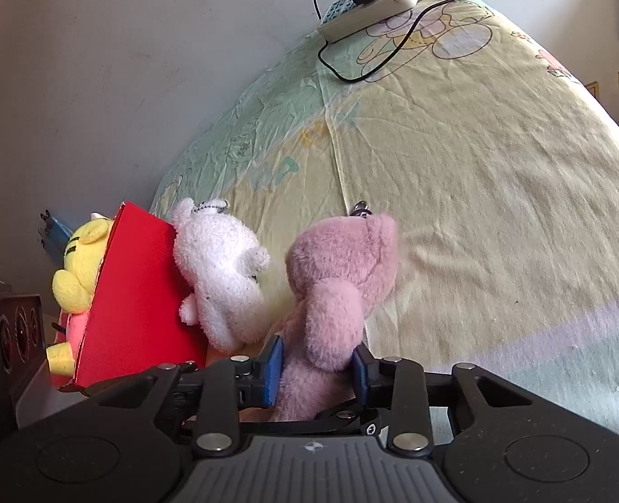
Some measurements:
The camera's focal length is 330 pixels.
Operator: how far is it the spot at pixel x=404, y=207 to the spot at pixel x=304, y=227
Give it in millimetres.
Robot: approximately 98 mm
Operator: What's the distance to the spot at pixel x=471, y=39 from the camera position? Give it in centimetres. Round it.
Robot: approximately 24 cm
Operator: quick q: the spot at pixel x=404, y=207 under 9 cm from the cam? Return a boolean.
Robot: false
